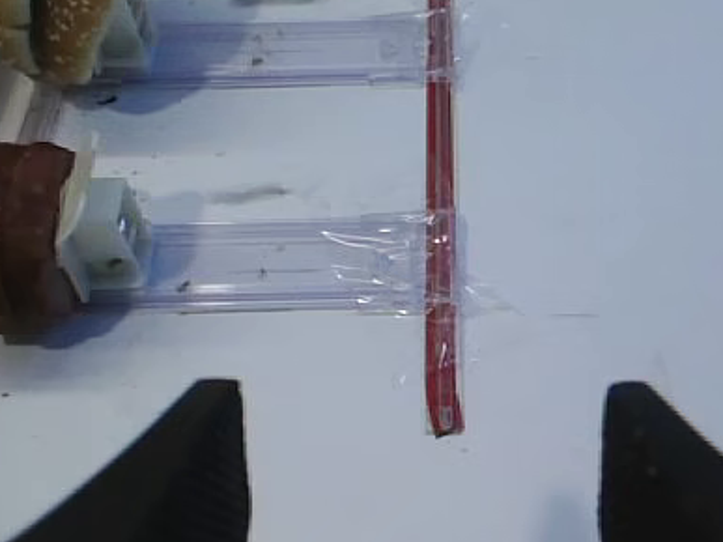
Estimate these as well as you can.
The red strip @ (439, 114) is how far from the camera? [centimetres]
Approx. 36.5 cm
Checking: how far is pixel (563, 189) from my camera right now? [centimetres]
Approx. 33.9 cm
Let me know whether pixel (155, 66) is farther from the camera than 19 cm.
Yes
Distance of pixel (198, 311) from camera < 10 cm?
No
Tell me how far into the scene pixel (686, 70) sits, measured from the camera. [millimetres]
Approx. 367 mm
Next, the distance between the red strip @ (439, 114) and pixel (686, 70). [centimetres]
Approx. 10.5 cm
